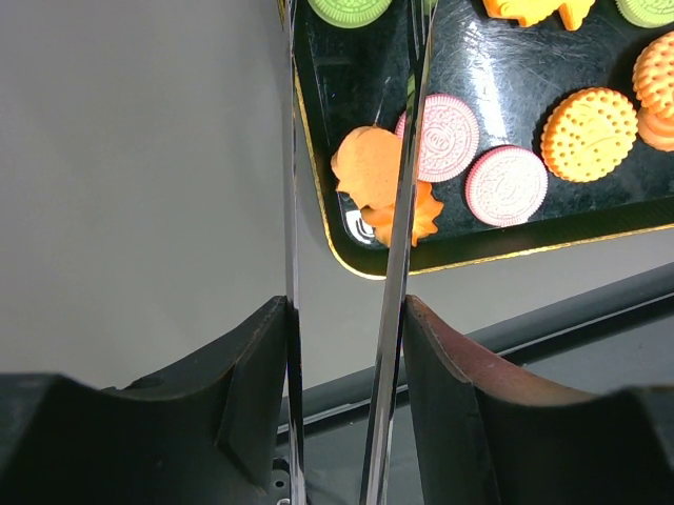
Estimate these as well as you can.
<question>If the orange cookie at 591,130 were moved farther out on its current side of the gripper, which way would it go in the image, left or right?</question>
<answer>Right</answer>
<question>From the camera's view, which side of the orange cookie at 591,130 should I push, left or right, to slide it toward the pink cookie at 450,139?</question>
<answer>Right</answer>
